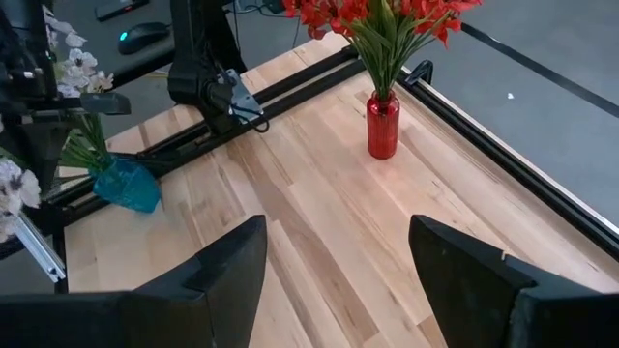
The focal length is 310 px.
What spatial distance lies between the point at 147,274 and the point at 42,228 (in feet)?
0.778

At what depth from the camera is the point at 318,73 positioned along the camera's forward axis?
2.354 feet

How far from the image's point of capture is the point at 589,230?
0.437 meters

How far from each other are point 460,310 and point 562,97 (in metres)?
2.103

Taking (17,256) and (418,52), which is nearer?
(17,256)

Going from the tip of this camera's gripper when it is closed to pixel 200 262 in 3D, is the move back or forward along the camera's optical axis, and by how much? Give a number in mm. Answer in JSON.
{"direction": "back", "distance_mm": 41}

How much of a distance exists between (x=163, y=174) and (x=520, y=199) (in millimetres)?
643

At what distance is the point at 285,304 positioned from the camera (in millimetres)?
456

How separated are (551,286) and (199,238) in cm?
54.4

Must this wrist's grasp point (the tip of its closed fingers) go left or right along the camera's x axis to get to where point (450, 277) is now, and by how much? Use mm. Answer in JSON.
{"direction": "right", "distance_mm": 24}

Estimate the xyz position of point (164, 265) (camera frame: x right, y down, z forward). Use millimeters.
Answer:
(-251, 151, 520)

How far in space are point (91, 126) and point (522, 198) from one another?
2.089 ft

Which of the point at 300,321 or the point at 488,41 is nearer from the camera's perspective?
the point at 300,321

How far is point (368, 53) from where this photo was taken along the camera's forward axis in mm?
406

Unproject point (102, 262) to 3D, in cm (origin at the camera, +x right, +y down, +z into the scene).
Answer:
(-37.2, 15.3, 54.1)

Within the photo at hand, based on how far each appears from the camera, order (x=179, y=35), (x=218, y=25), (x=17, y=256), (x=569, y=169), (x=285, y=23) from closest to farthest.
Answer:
(x=179, y=35), (x=17, y=256), (x=218, y=25), (x=569, y=169), (x=285, y=23)

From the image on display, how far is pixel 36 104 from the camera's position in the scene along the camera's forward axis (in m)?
0.306

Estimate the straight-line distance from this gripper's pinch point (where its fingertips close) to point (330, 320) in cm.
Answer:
37.4

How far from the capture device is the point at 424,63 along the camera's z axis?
0.637m

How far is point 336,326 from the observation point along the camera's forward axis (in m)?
0.430

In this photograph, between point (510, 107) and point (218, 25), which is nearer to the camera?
point (218, 25)

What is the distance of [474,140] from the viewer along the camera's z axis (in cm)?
55.5

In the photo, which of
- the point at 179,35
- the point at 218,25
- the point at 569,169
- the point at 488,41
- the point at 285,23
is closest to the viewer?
the point at 179,35

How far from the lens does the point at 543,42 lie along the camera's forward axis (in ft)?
6.335

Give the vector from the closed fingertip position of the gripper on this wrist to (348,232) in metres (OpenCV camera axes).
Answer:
(0.043, 0.074, 0.394)

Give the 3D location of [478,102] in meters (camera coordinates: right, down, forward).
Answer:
(0.907, -0.400, 1.740)

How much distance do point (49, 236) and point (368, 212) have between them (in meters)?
0.596
